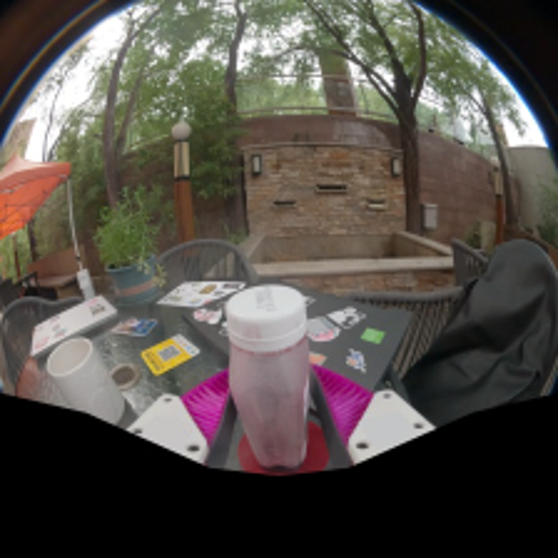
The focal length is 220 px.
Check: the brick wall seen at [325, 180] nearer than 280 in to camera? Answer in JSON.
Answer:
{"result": true}
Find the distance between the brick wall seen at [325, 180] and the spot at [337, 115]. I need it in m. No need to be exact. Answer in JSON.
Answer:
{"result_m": 1.21}
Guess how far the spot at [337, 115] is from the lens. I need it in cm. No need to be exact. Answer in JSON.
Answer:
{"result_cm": 270}
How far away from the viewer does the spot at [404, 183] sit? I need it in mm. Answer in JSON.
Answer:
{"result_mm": 2941}
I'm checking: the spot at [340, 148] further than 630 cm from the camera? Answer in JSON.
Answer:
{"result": false}
